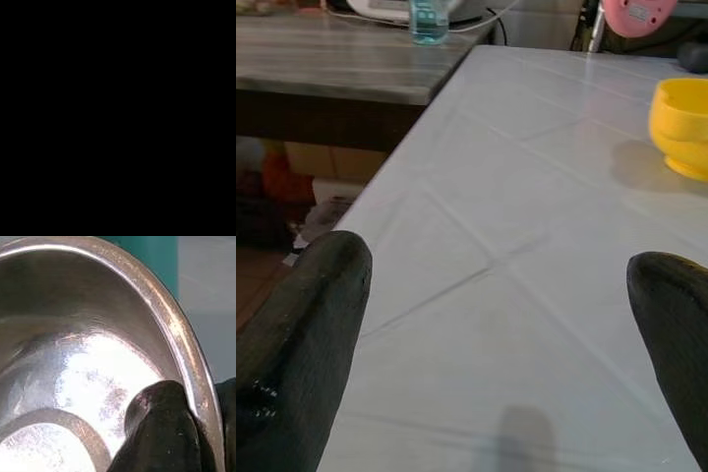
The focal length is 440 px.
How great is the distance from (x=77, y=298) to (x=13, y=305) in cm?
2.9

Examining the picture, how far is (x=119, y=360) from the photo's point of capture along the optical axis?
0.451 ft

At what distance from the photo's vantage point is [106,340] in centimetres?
14.3

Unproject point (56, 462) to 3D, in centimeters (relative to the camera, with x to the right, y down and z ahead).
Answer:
(-1.9, 3.4, 14.0)

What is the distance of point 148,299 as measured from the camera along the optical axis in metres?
0.10

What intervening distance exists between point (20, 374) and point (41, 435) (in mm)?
27

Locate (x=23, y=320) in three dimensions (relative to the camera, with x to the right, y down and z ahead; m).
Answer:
(-0.033, -0.012, 0.162)

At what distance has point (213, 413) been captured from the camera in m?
0.08

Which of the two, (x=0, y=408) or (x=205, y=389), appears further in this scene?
(x=0, y=408)

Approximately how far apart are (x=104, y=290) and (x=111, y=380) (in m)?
0.03

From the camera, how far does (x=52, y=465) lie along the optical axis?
14.1cm

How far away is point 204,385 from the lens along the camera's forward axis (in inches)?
3.18

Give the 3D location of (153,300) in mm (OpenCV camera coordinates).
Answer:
(8, -12, 99)

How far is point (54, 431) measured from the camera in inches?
5.83

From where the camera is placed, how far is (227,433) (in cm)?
7.3

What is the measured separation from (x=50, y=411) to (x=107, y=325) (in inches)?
1.45

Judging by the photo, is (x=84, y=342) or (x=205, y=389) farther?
(x=84, y=342)

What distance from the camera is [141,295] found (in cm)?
10.2

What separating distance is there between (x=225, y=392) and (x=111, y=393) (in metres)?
0.06
